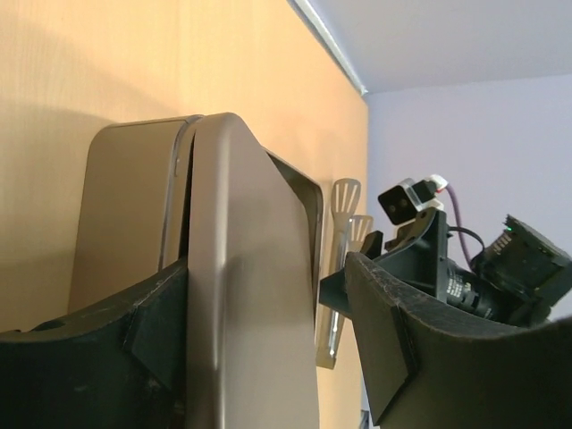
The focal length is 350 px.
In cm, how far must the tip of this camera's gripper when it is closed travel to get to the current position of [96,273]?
7.9

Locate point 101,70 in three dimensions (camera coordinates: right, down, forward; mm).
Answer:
(-93, -75, 173)

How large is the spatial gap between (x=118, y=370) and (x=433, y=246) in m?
0.28

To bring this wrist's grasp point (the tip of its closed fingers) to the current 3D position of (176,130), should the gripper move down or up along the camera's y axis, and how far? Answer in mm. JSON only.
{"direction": "up", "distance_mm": 54}

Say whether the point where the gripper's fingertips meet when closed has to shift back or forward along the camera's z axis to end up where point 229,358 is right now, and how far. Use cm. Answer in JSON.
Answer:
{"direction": "back", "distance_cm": 3.2}

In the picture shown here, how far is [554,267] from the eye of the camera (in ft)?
1.04

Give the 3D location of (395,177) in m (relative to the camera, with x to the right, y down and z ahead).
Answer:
(0.233, -0.092, 0.762)

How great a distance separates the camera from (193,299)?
0.12m

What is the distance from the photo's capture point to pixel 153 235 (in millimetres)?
142

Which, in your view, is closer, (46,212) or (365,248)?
(46,212)

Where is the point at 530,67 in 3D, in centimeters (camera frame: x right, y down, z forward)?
(42.5, -26.7, 60.6)

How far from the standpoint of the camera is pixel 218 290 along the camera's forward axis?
0.386ft

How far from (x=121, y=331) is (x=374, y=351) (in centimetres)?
6.8

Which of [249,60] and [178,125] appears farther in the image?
[249,60]

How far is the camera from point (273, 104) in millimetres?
350

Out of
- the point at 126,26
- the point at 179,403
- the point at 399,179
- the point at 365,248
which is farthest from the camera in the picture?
the point at 399,179

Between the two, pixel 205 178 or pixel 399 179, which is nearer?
pixel 205 178

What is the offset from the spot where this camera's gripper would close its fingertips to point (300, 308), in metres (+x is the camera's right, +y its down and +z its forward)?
(0.014, 0.045, 0.092)

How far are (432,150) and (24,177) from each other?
2.392 ft

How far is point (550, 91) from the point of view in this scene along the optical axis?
2.106 feet

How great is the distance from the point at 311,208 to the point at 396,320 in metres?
0.22

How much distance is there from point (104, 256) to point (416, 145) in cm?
71.1

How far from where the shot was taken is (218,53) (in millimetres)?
263

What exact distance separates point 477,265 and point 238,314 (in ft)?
1.00

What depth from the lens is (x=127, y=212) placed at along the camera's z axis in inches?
5.89

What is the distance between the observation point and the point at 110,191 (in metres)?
0.16

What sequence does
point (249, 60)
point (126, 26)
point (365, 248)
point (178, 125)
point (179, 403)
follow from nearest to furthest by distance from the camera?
point (179, 403), point (178, 125), point (126, 26), point (249, 60), point (365, 248)
